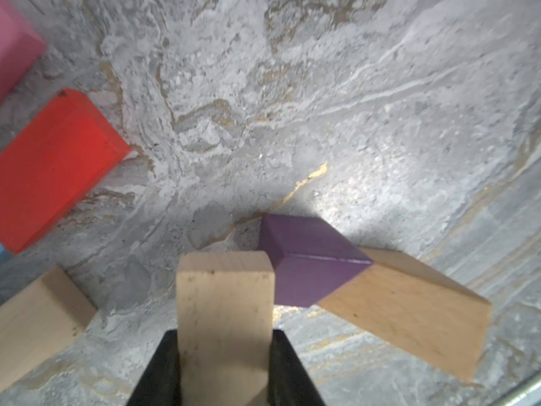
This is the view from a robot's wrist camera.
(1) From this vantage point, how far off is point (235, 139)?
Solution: Around 4.4 inches.
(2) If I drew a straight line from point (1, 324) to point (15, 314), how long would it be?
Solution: That's roughly 0.3 inches.
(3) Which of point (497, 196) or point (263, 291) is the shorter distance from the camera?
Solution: The nearer one is point (263, 291).
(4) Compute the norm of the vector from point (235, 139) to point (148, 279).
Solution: I'd say 2.9 inches.
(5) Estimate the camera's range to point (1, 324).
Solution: Roughly 3.8 inches.
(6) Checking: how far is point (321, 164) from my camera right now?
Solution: I'd estimate 4.8 inches.
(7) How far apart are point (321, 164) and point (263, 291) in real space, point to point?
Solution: They're about 2.4 inches apart.
